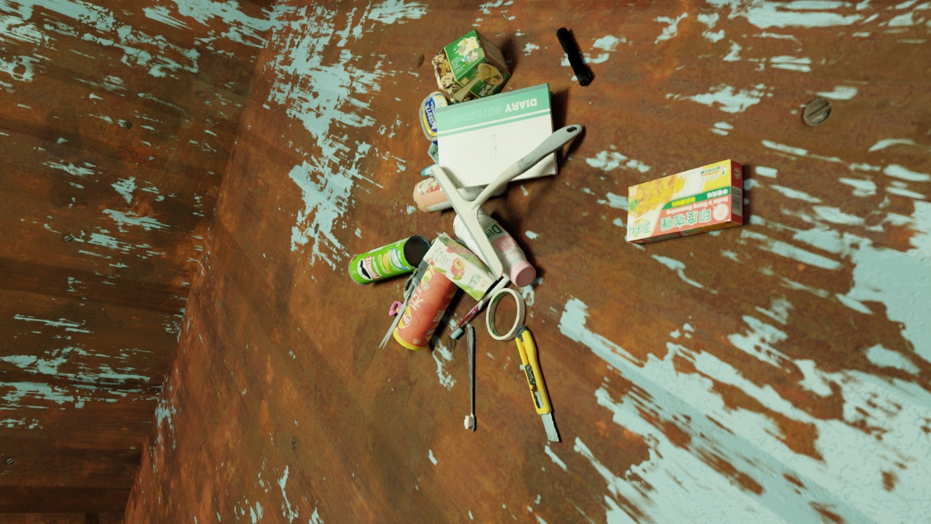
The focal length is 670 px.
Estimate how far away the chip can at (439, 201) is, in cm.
124.3
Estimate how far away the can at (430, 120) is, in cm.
134.0
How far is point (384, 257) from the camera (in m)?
1.37
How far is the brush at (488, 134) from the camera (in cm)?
120.9
